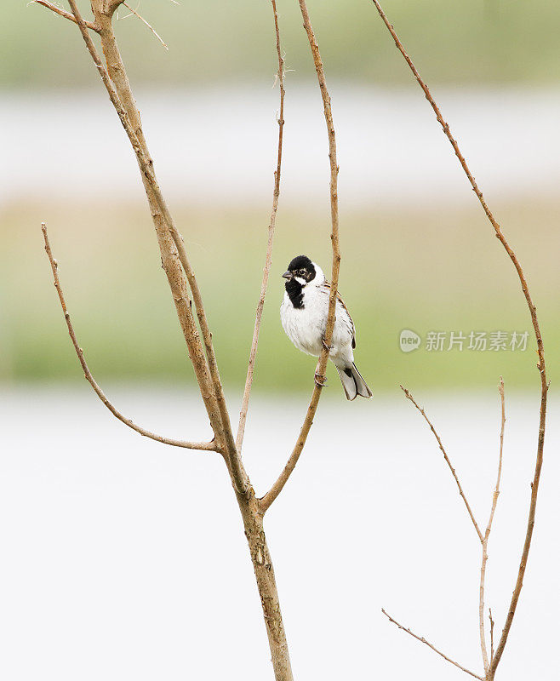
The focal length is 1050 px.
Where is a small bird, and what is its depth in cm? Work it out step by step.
Pixel: (314, 322)
Edges: (290, 262), (363, 397)
Apparent size = √((363 − 290)² + (397 − 262)²) = 153 px
Physical size ≈ 14.8 cm
Depth = focal length × physical size ÷ apparent size = 1050 × 14.8 ÷ 153 = 101.6 cm
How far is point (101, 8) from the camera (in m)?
0.67
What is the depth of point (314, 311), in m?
1.00
